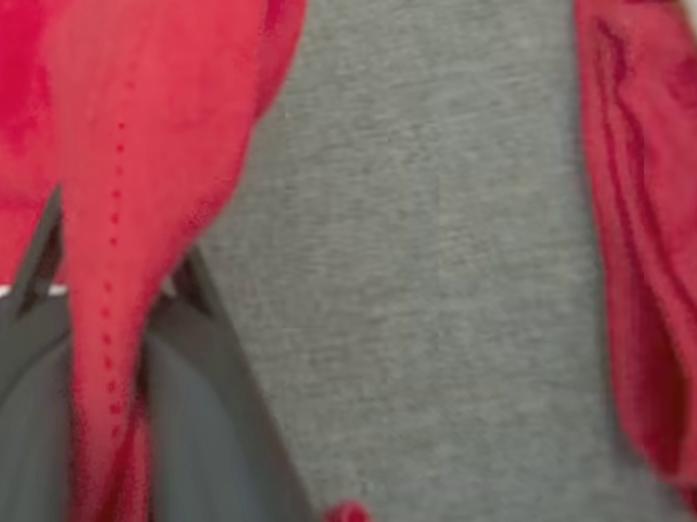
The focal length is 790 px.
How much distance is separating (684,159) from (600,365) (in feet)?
0.118

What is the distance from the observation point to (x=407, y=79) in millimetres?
161

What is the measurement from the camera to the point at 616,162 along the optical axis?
0.152 meters

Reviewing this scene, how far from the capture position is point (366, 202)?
0.155 m

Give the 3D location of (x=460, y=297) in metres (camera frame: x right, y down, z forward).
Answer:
(0.018, 0.006, 0.153)

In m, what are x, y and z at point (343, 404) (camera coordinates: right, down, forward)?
(-0.001, 0.024, 0.149)

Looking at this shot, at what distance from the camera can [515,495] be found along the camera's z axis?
0.487 ft

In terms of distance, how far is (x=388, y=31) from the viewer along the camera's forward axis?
0.162m

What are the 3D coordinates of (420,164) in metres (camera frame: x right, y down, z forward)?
(0.013, -0.018, 0.157)

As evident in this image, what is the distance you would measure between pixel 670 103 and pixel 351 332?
2.54 inches

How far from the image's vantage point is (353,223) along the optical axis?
15.5 cm

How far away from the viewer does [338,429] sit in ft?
0.487

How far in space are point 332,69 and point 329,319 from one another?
0.049 metres

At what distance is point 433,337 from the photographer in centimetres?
15.2

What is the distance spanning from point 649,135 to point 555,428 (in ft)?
0.165

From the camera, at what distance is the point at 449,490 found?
148mm
